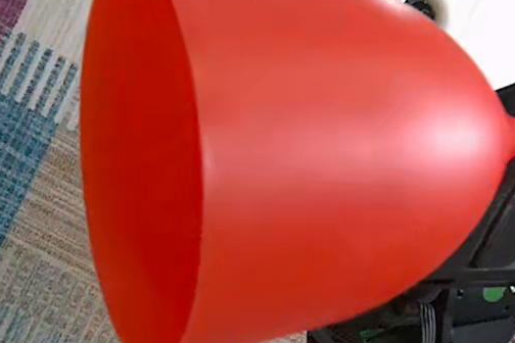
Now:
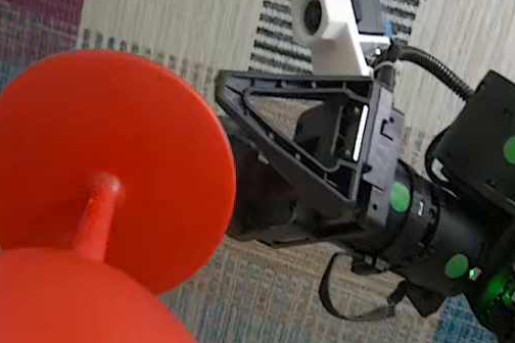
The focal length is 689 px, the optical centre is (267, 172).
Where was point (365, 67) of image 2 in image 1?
hidden
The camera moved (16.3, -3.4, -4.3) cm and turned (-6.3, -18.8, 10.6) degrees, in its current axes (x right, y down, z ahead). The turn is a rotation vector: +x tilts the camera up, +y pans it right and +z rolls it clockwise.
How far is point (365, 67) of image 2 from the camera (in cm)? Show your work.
Same point in image 1: hidden, so can't triangulate
Depth by eye ≈ 39.2 cm
